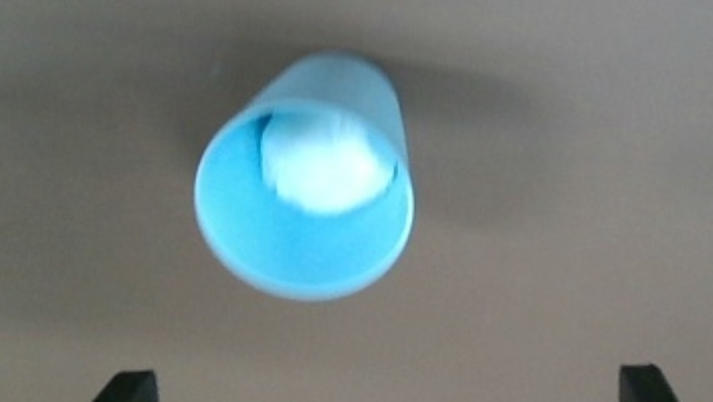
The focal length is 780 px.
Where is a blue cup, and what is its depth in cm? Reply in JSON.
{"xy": [301, 255], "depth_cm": 30.8}
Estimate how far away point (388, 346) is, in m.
0.393
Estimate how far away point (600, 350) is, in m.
0.392
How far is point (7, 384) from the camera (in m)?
0.410
